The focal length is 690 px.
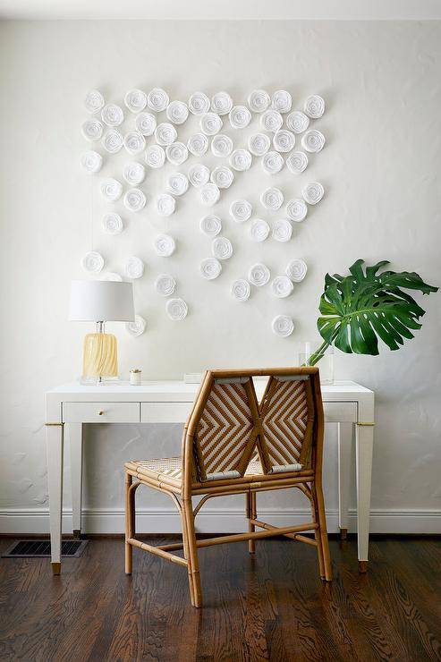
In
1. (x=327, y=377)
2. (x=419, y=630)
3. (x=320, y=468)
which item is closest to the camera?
(x=419, y=630)

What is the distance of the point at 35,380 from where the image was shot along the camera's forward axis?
3.50 m

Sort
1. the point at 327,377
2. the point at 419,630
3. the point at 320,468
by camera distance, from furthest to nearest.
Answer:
the point at 327,377
the point at 320,468
the point at 419,630

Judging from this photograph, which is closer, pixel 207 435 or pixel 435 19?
pixel 207 435

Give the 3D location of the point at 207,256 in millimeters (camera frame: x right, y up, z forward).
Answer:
(-63, 376, 3488)

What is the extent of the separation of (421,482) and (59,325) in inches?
78.5

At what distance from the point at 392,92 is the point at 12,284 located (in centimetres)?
213

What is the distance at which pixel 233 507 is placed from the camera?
350 cm

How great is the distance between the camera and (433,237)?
347 centimetres

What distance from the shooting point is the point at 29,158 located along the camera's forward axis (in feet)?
11.4

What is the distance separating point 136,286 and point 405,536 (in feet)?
6.00

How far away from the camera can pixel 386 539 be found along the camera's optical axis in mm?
3404

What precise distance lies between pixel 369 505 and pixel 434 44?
229 cm

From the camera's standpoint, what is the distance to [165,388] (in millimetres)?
3064

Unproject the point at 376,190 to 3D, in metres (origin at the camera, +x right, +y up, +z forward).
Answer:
(0.78, 0.71, 3.48)

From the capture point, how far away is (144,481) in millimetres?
2777

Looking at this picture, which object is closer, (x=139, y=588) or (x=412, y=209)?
(x=139, y=588)

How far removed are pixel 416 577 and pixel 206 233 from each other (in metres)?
1.85

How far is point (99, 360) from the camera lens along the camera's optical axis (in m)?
3.26

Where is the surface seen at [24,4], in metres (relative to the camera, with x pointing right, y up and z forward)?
(-0.95, 1.57, 3.34)

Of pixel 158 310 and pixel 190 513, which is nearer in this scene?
pixel 190 513

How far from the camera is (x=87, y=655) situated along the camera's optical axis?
7.04ft

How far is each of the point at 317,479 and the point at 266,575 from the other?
48 centimetres
